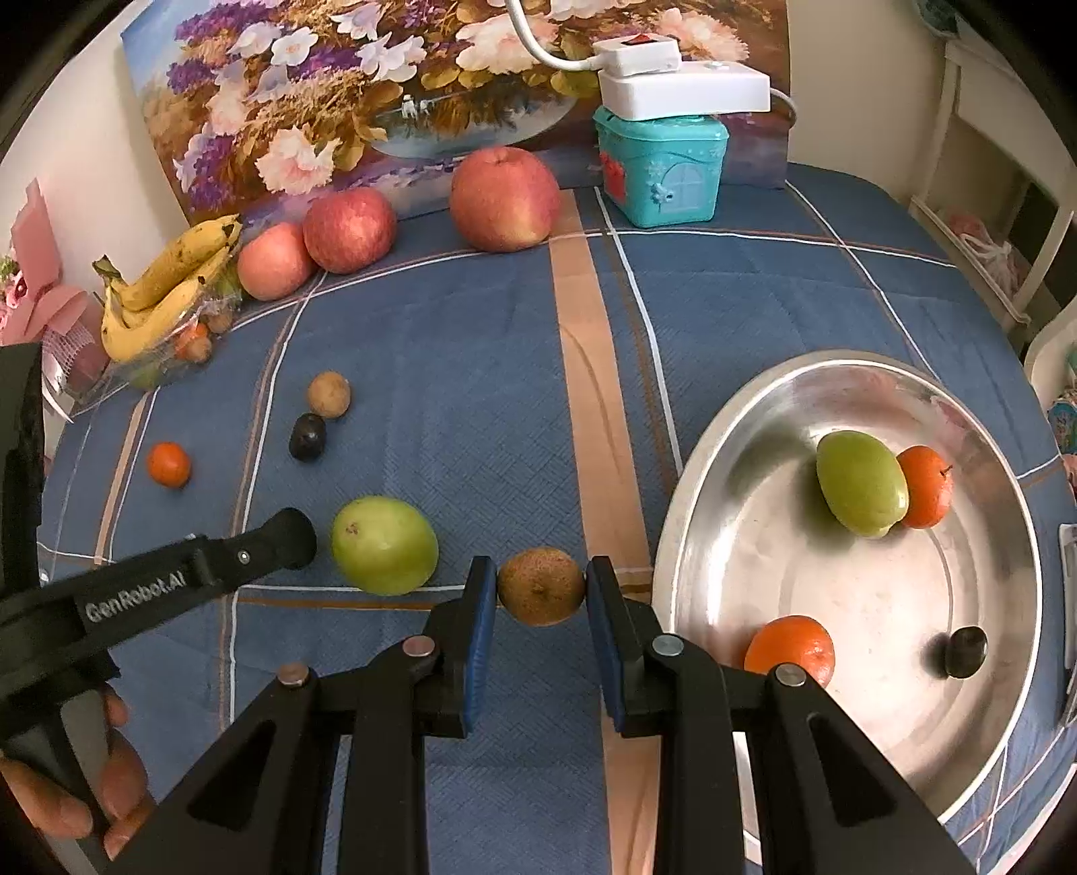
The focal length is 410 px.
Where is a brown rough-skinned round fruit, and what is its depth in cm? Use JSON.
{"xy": [540, 584], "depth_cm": 11.4}
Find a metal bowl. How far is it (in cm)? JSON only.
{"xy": [753, 548], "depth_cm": 15.5}
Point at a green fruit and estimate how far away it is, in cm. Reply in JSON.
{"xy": [383, 542], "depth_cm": 13.5}
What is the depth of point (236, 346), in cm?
27.3
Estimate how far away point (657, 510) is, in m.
0.17
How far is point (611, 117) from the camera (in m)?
0.20
